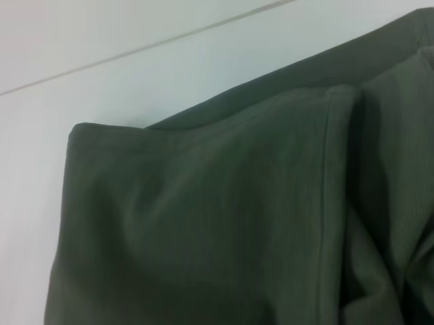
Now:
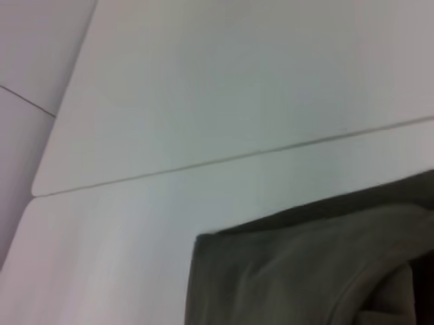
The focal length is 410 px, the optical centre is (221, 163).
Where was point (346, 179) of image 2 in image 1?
[324, 43]
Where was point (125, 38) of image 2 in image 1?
out of view
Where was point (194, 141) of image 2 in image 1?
[124, 23]
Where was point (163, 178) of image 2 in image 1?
[84, 73]
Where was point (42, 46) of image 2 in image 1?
out of view
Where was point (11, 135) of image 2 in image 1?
out of view
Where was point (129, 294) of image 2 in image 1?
[40, 217]
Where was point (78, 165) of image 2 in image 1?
out of view
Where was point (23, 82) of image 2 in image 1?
out of view
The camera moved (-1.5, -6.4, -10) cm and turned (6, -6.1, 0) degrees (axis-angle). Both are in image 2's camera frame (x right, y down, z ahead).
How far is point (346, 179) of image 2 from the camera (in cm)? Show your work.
Match in image 1: (324, 43)
Lens distortion: small
Without the rotation = (324, 43) rotated by (-6, 6.1, 0) degrees = (369, 85)
Shift in y = 85 − 179 = -94 px
Pixels from centre = 85 − 163 = -78 px
Depth = (focal length × move down − pixels from centre × move ahead) / shift = (410 × (-6.4) − (-78) × (-10)) / (-94) = (-2624 − 780) / (-94) = -3404 / (-94) = 36.2 cm
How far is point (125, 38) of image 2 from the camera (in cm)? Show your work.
Match in image 1: out of view, so can't triangulate
Depth ≈ 75.9 cm
